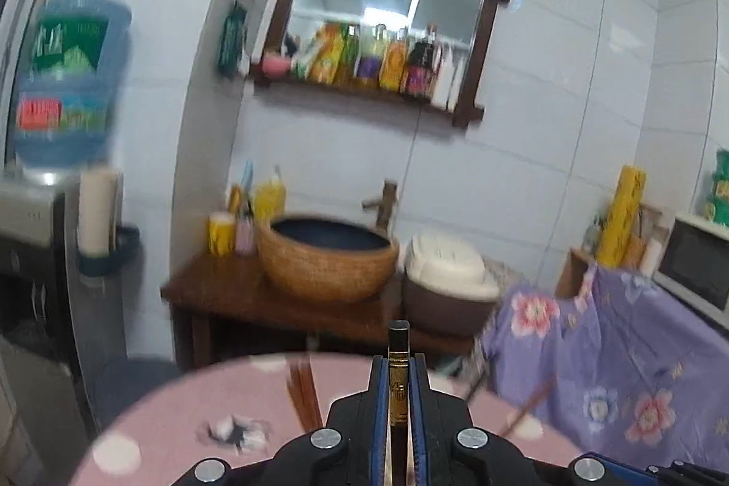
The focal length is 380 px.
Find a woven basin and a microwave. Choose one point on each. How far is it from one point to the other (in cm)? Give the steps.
Woven basin: pixel (317, 258), depth ≈ 84.5 cm
Microwave: pixel (706, 269), depth ≈ 81.3 cm
Gap in the image plane ≈ 106.4 cm
Depth gap = 84.5 - 81.3 = 3.2 cm
Distance = √(gap in the image plane² + depth gap²) = √(106.4² + 3.2²) = 106.4 cm
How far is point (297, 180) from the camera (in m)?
1.197
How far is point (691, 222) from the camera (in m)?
0.881
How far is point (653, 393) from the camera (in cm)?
78.6
